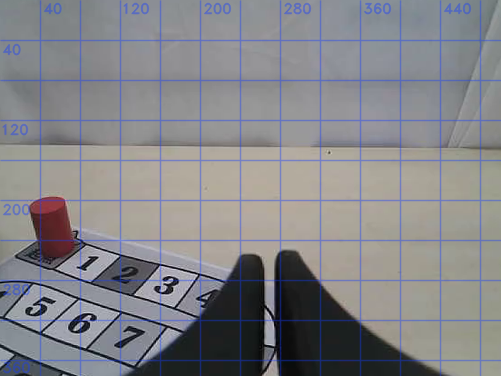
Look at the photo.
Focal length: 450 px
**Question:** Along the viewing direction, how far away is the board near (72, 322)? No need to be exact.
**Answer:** Roughly 0.39 m

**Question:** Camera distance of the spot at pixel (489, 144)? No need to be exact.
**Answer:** Roughly 0.72 m

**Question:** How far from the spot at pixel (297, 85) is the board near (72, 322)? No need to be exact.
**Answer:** Roughly 0.45 m

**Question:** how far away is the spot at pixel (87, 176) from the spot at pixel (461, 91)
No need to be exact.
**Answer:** Roughly 0.56 m

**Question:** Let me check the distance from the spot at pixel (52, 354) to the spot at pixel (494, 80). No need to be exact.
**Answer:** Roughly 0.68 m

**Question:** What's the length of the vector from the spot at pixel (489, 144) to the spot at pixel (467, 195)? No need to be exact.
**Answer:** Roughly 0.19 m

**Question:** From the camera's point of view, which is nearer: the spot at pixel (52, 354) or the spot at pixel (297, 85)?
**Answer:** The spot at pixel (52, 354)

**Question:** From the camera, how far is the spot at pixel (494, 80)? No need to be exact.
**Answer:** Roughly 0.67 m

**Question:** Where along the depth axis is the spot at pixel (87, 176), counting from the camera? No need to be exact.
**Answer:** Roughly 0.62 m

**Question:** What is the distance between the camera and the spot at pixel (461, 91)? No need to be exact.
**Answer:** Roughly 0.68 m

